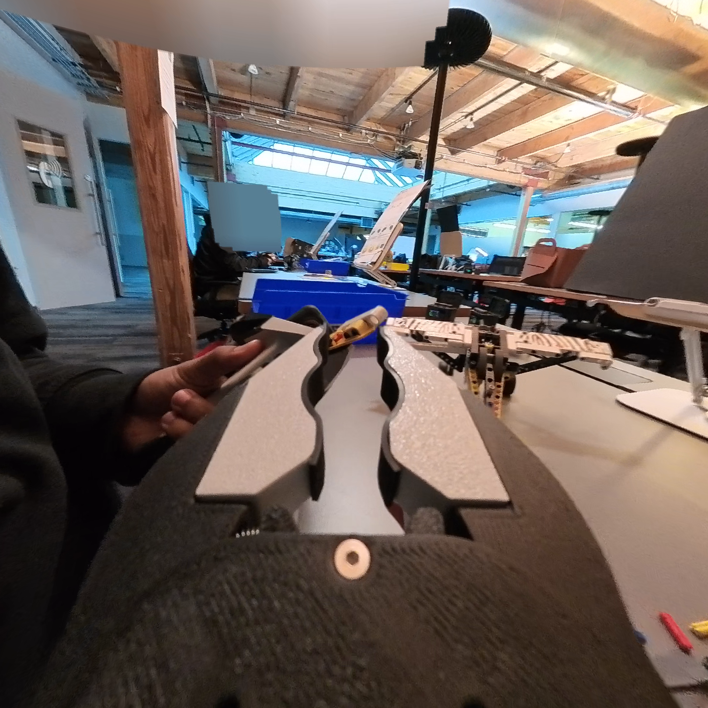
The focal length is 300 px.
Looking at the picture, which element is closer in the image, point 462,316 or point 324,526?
point 324,526

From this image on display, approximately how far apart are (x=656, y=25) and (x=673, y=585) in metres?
4.394

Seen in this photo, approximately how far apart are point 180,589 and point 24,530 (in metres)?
0.198

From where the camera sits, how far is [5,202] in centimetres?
304.6

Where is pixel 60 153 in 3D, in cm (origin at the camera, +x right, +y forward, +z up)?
(-349.9, 354.3, 238.6)

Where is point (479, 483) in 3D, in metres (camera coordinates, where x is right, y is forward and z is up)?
(0.028, 0.066, -0.029)

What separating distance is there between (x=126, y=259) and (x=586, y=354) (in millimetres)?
6170

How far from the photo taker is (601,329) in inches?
66.39

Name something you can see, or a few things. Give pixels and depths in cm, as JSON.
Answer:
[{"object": "desk", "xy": [574, 440], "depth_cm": 31.8}]

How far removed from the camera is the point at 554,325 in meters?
3.566

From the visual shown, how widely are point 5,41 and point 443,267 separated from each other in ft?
16.468

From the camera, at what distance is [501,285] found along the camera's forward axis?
2.210 meters

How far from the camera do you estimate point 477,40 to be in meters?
1.436

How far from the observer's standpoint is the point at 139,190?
1.553 m

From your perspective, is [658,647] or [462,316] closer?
[658,647]

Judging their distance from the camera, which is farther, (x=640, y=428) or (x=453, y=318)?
(x=453, y=318)

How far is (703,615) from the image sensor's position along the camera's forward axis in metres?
0.160

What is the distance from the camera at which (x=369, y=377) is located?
444 millimetres
